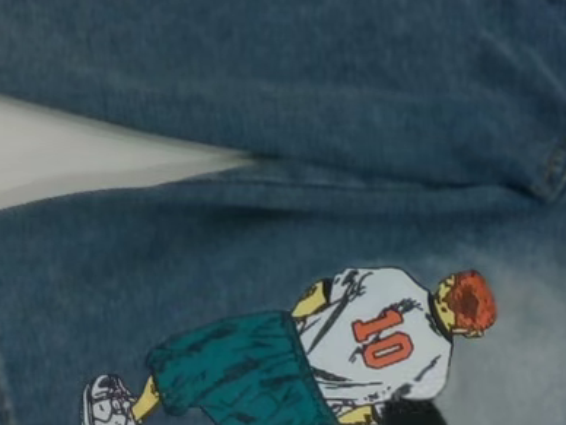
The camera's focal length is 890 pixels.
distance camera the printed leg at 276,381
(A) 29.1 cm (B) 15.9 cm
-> A
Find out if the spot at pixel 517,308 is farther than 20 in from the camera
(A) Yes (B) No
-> B
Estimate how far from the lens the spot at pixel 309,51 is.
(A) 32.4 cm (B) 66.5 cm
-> A
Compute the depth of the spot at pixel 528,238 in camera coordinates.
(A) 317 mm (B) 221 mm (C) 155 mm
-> A
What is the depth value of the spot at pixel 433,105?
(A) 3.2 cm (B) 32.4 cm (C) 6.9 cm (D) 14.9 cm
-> B
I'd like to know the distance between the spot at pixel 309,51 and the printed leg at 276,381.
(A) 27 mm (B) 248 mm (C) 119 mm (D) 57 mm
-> C
